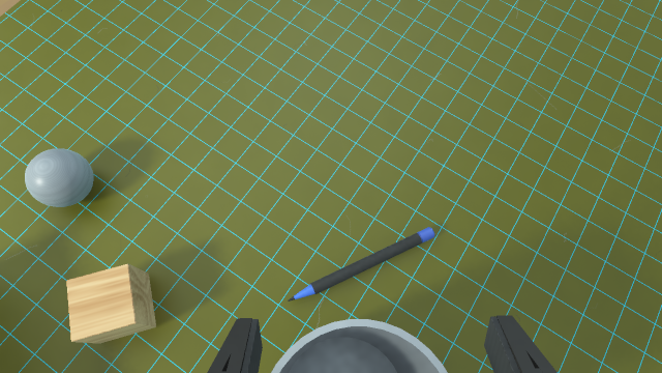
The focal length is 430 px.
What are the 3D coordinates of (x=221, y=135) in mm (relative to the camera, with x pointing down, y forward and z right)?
(-39, 335, -84)

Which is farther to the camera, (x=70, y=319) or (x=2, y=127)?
(x=2, y=127)

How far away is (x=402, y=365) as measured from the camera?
244mm

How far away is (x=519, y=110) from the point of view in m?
0.353

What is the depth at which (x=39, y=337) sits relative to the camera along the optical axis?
277mm

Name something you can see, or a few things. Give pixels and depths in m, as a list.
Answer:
- pen (365, 263): 0.294 m
- block (110, 305): 0.252 m
- ball (59, 177): 0.279 m

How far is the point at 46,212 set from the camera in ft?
1.008

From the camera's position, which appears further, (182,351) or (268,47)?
(268,47)

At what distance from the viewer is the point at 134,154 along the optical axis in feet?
1.069

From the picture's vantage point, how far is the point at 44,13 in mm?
370

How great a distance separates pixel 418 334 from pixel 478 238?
8.1cm

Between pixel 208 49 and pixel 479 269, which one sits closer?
pixel 479 269

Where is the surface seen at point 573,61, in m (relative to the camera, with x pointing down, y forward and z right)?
(-0.107, 0.373, 0.208)

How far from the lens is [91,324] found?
9.76 inches

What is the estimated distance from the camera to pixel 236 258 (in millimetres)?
300

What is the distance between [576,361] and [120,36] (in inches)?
16.59

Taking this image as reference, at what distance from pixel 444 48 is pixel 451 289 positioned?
0.204 metres

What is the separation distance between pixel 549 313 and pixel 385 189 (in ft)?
0.459
